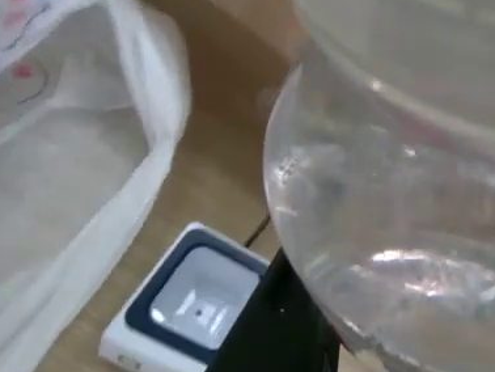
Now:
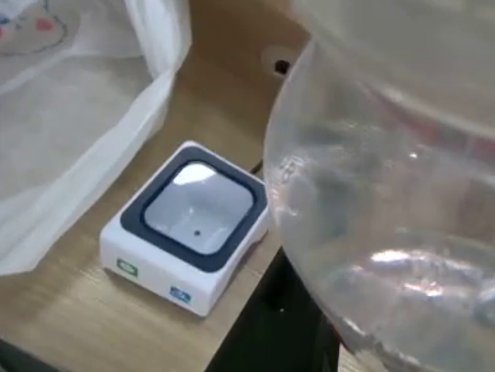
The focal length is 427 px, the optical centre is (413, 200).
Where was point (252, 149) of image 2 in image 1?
[249, 207]
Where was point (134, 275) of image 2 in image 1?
[136, 368]
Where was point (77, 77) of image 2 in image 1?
[63, 134]
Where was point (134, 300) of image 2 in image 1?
out of view
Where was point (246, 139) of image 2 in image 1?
[243, 196]
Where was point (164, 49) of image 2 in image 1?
[163, 114]
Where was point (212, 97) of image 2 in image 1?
[207, 149]
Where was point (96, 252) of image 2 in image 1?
[92, 336]
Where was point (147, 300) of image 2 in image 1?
out of view
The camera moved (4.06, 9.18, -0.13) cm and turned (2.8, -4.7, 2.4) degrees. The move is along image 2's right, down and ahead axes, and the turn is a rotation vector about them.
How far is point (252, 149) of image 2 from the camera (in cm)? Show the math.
Same point in image 1: (249, 207)
Lens distortion: small
With the camera's turn undone = (249, 207) rotated by (-2.8, 4.7, -2.4) degrees = (289, 233)
Disparity in y = 233 − 149 = 84 px
Pixels from centre = 233 − 200 = 33 px
Depth = (focal length × move down − pixels from centre × move ahead) ÷ disparity = (427 × 9.18 − 33 × (-0.13)) ÷ 84 = (3919.86 − (-4.29)) ÷ 84 = 3924.15 ÷ 84 = 46.7 cm
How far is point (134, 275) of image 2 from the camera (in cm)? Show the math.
Same point in image 1: (136, 368)
Lens distortion: small
With the camera's turn undone = (136, 368) rotated by (-2.8, 4.7, -2.4) degrees = (186, 394)
Disparity in y = 394 − 275 = 119 px
Pixels from centre = 394 − 200 = 194 px
Depth = (focal length × move down − pixels from centre × move ahead) ÷ disparity = (427 × 9.18 − 194 × (-0.13)) ÷ 119 = (3919.86 − (-25.22)) ÷ 119 = 3945.08 ÷ 119 = 33.2 cm
